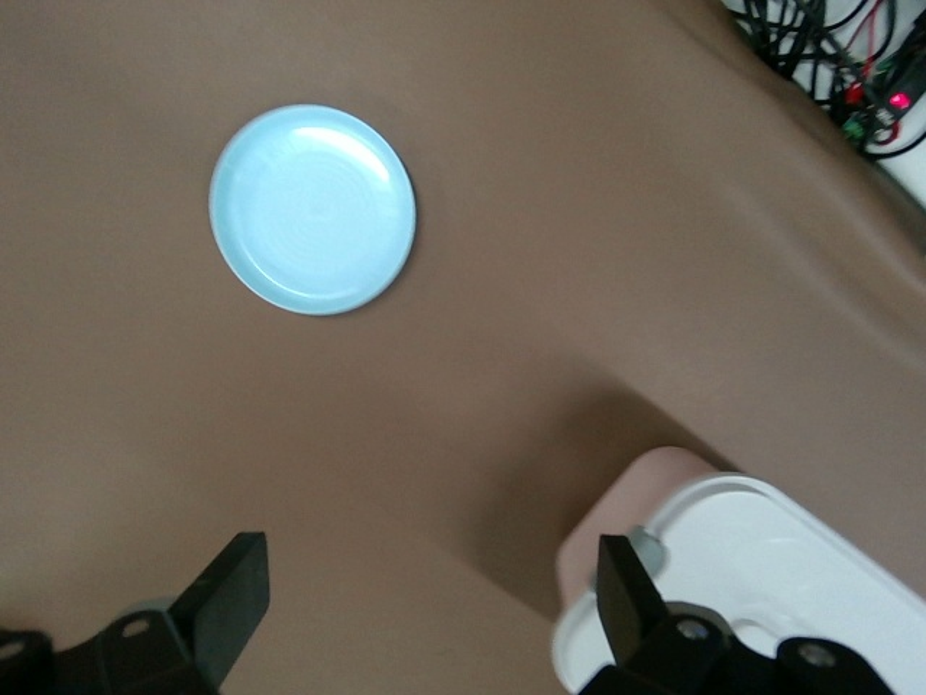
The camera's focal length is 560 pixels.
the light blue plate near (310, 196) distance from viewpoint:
527 millimetres.
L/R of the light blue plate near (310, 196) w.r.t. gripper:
Left.
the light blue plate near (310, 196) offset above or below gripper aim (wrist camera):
Up 178 millimetres.
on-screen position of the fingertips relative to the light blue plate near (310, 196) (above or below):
Below.
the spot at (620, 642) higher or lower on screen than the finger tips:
Lower.
